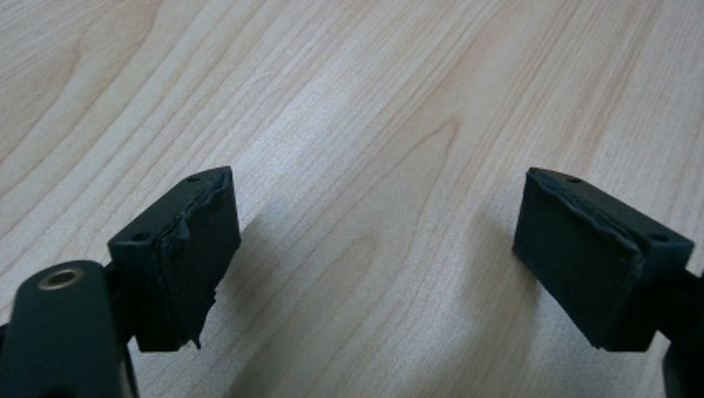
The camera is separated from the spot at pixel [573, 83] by 12.5 centimeters.
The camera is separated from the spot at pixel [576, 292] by 6.9 centimeters.
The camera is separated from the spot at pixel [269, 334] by 9.1 centimeters.
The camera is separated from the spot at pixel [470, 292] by 9.6 centimeters.
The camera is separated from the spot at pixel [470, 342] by 9.1 centimeters.
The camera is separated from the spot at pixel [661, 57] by 13.1 centimeters.
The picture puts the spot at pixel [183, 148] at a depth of 11.3 centimeters.
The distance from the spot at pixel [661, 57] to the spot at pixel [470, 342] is 12.8 centimeters.
